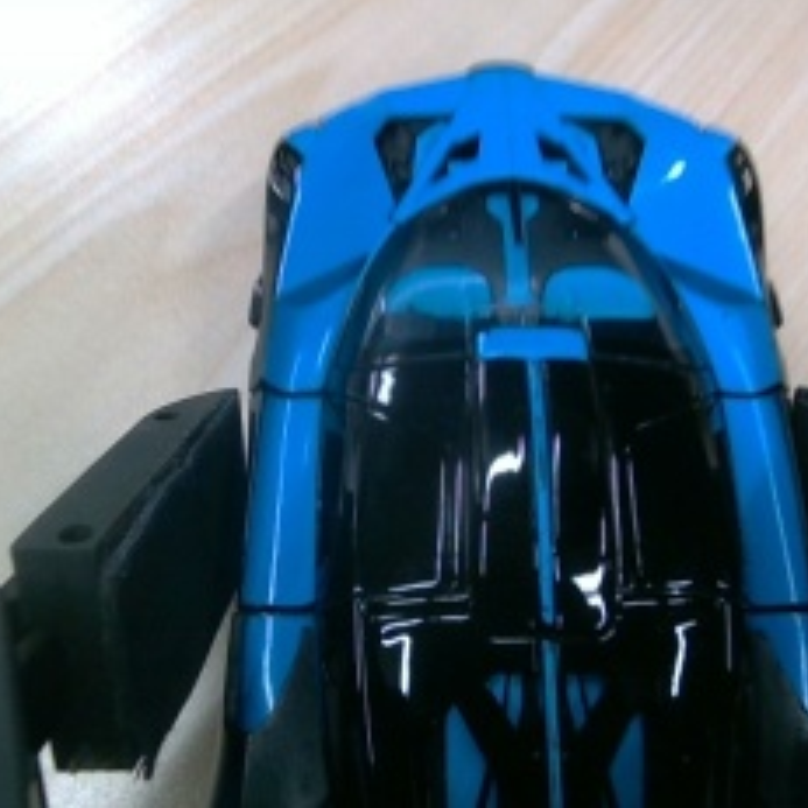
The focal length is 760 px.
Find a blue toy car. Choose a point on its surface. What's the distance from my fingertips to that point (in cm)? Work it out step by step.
Where the fingertips would meet: at (506, 438), depth ≈ 11.4 cm
Blue toy car: at (529, 631), depth ≈ 6.9 cm
Forward = object depth - fingertip depth = 6.9 - 11.4 = -4.5 cm
Right of the fingertips ≈ -0.2 cm
Down from the fingertips ≈ 1.5 cm
Straight-line distance = sqrt(forward^2 + right^2 + down^2) = sqrt((-4.5)^2 + (-0.2)^2 + 1.5^2) = 4.7 cm
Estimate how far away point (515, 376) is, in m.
0.076
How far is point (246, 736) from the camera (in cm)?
7.1
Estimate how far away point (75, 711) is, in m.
0.063
